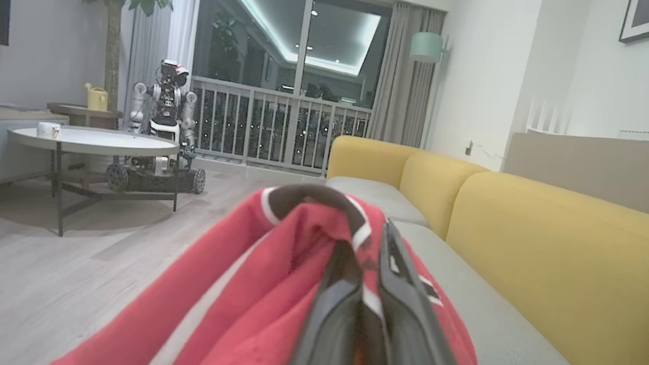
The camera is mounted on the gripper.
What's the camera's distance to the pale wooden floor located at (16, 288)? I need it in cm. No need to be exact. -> About 132 cm.
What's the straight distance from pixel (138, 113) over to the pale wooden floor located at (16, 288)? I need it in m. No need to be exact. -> About 1.68 m.
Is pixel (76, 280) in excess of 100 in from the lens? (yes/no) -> No.
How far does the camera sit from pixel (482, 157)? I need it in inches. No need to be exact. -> About 84 in.
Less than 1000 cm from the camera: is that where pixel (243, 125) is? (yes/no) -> Yes.
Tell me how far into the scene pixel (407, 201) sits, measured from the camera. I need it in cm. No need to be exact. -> About 229 cm.
